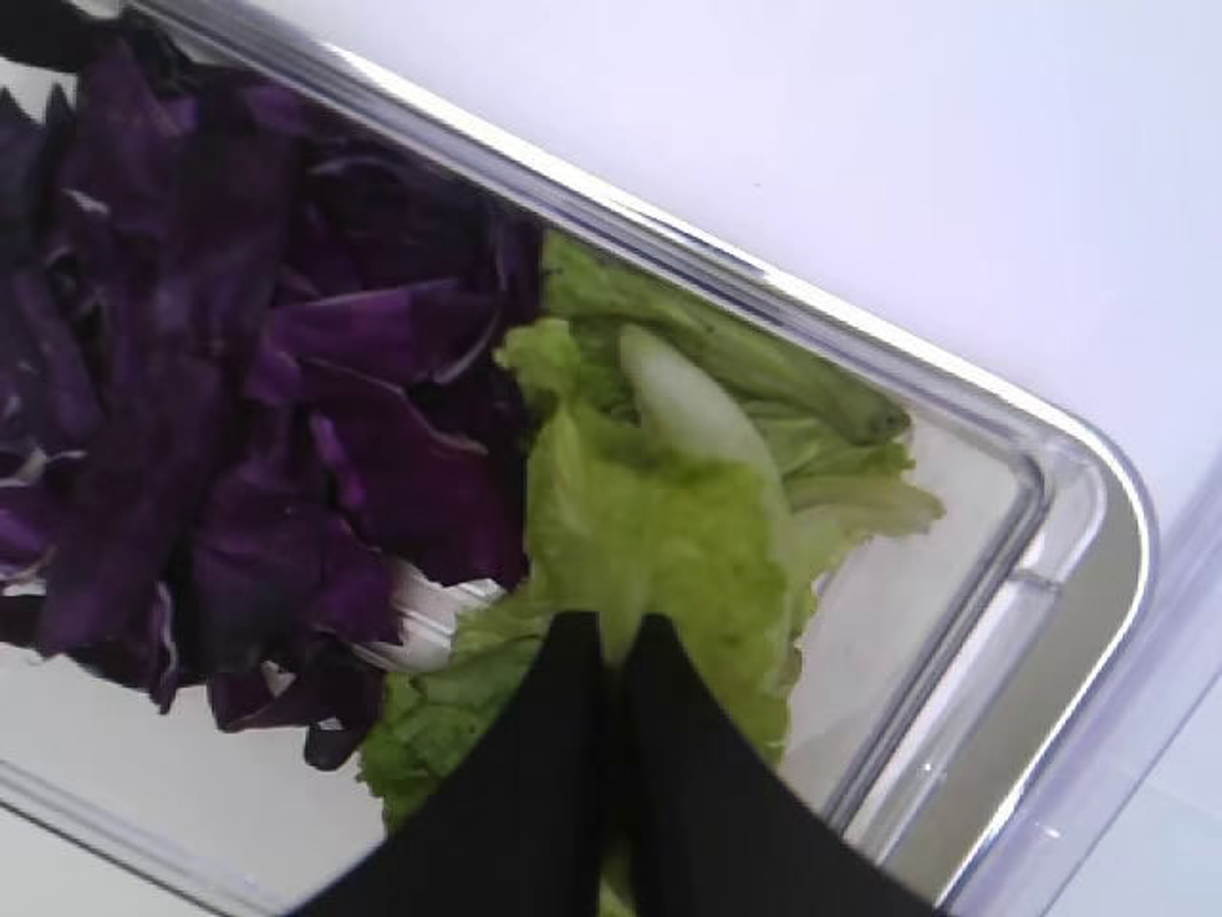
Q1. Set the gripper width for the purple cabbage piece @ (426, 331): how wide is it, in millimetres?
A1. Measured across, the purple cabbage piece @ (426, 331) comes to 15 mm.

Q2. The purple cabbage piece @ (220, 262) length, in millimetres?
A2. At full length, the purple cabbage piece @ (220, 262) measures close to 38 mm.

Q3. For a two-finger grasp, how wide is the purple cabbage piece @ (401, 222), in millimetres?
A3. Side to side, the width of the purple cabbage piece @ (401, 222) is about 20 mm.

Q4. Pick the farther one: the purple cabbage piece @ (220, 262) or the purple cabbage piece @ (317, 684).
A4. Between the purple cabbage piece @ (220, 262) and the purple cabbage piece @ (317, 684), the one lying at greater depth is the purple cabbage piece @ (317, 684).

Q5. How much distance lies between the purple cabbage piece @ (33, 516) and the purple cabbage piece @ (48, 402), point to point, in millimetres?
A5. The distance of the purple cabbage piece @ (33, 516) from the purple cabbage piece @ (48, 402) is about 23 mm.

